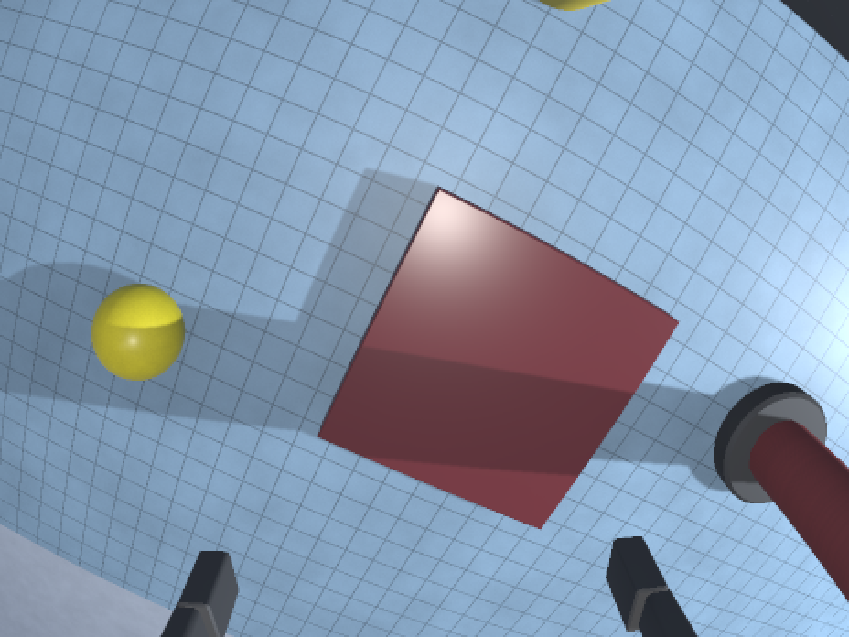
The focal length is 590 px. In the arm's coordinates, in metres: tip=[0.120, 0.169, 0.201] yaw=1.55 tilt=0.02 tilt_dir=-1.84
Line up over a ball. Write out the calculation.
Ball: pixel (138, 332)
Spot straight below the gripper: (420, 309)
Gap right in the image ≈ -0.151 m
Gap up in the image ≈ 0.005 m (measured in the arm's xy plane; from this camera angle, the point appears below the landing spot)
Image right, in the arm's axes = (cos(yaw), sin(yaw)) = (cos(1.55), sin(1.55)) = (0.021, 1.000)
Image up, in the arm's axes = (-sin(yaw), cos(yaw)) = (-1.000, 0.021)
Move = gap right × image right + gap up × image up = -0.151 × (0.021, 1.000) + 0.005 × (-1.000, 0.021) = (-0.008, -0.151) m
Goal = tip + move = (0.120, 0.169) + (-0.008, -0.151) = (0.112, 0.018) m
Distance to move = √((-0.008)² + (-0.151)²) = 0.151 m
Lined up to begin with (within 0.02 m)? 0.151 ≥ 0.02, so no
